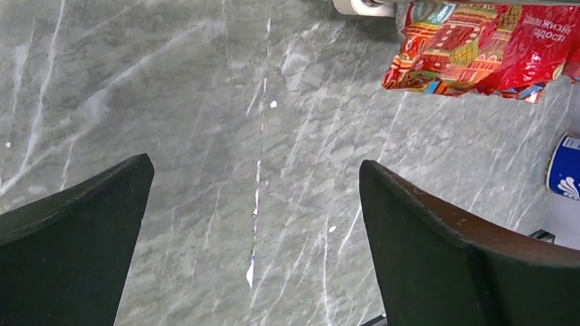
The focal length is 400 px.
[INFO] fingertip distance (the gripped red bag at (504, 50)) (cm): 19.9
